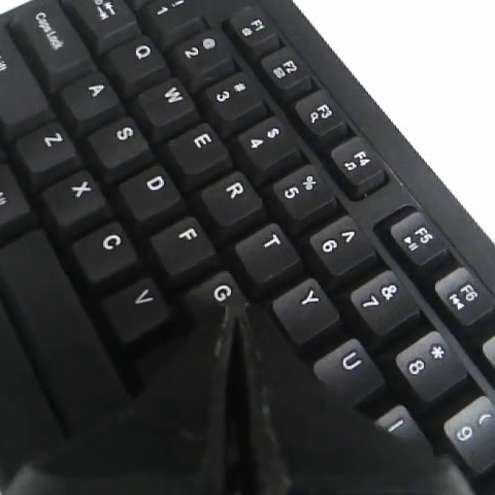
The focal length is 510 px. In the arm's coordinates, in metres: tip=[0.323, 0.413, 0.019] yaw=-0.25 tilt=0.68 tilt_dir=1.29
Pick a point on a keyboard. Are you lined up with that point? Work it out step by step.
Keyboard: at (118, 164)
Spot straight below the gripper: (232, 371)
Error right in the picture ≈ -0.033 m
Error up in the picture ≈ 0.058 m
Picture right, in the arm's axes = (cos(yaw), sin(yaw)) = (cos(-0.25), sin(-0.25)) = (0.969, -0.247)
Picture up, in the arm's axes = (-sin(yaw), cos(yaw)) = (0.247, 0.969)
Move = error right × picture right + error up × picture up = -0.033 × (0.969, -0.247) + 0.058 × (0.247, 0.969) = (-0.018, 0.064) m
Target = tip + move = (0.323, 0.413) + (-0.018, 0.064) = (0.305, 0.477) m
Length of the move = √((-0.018)² + 0.064²) = 0.066 m
Lined up (within 0.02 m)? 0.066 ≥ 0.02, so no
